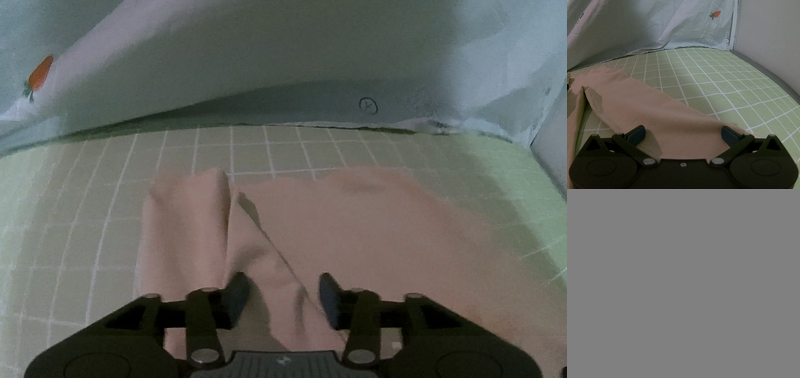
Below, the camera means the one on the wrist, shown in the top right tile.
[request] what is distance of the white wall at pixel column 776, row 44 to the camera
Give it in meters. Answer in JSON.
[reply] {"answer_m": 0.288}
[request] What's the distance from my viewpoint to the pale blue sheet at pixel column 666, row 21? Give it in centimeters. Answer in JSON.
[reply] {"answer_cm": 38.1}
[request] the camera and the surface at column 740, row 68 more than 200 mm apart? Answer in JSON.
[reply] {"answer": true}
